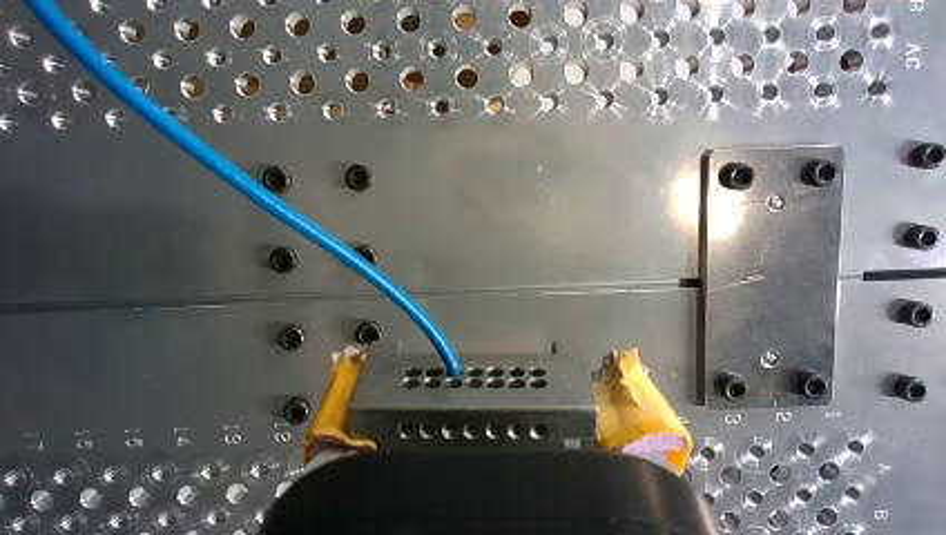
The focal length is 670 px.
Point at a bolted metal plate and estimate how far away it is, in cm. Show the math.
Pixel: (770, 239)
Edge pixels: (771, 150), (771, 406)
Apparent size = 406 - 150 = 256 px
True size ~ 9.9 cm
Depth = focal length * true size / apparent size = 670 * 9.9 / 256 = 25.9 cm
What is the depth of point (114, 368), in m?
0.265
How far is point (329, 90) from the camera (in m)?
0.246
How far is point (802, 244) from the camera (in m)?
0.252
